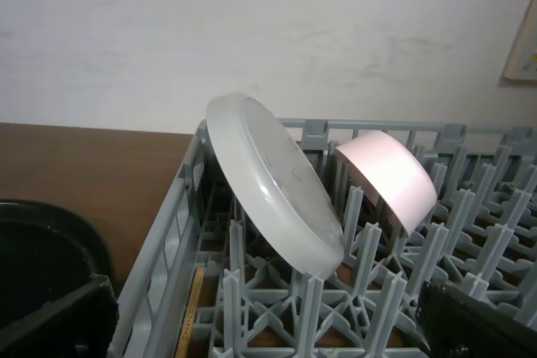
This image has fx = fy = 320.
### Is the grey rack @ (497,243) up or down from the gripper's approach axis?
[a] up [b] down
[b] down

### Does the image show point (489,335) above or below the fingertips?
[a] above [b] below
[b] below

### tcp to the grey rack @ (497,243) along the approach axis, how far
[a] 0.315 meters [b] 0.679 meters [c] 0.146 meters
[c] 0.146 meters

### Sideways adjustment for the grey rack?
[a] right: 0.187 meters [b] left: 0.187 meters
[a] right: 0.187 meters

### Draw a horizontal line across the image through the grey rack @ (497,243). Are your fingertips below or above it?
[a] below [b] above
[a] below

